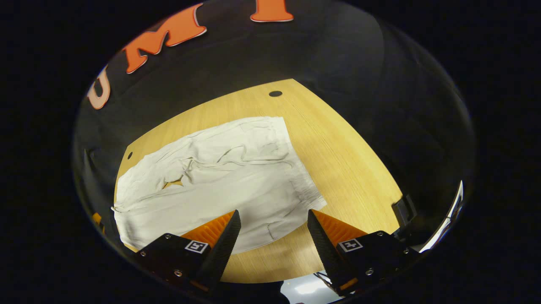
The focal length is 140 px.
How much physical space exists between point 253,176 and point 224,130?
190mm

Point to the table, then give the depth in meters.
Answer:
(338, 160), 0.284 meters

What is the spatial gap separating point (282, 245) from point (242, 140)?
0.938 ft

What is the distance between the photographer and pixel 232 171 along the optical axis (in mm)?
289

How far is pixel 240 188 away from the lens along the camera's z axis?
0.855ft

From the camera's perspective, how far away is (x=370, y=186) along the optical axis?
0.234 m

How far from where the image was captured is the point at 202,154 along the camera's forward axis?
32.4cm

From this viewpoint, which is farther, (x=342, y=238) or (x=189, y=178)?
(x=189, y=178)

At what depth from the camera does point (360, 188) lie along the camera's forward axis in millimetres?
236

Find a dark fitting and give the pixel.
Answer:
(403,209)

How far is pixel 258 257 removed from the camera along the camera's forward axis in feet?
0.585

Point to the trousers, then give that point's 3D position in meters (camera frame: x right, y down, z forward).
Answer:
[219,177], at (-0.115, 0.055, 0.285)

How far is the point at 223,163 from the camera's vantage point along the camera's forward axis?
0.999 feet

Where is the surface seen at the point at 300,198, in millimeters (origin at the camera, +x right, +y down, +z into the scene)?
(55, 94, 241)

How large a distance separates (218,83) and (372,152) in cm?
63.0

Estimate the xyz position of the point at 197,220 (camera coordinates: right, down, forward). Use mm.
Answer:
(-154, 154, 221)

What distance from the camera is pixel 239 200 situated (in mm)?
245

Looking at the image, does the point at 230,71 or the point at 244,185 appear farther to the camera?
the point at 230,71

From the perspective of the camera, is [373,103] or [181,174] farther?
[373,103]

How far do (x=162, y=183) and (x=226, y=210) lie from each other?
232 millimetres
